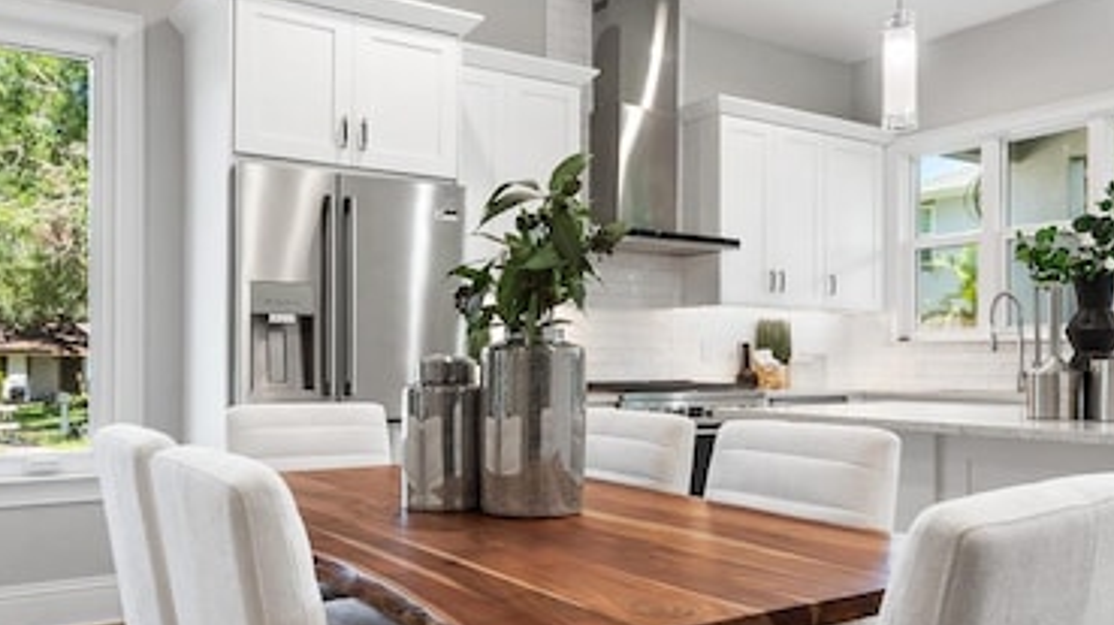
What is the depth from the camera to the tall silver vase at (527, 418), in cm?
176.2
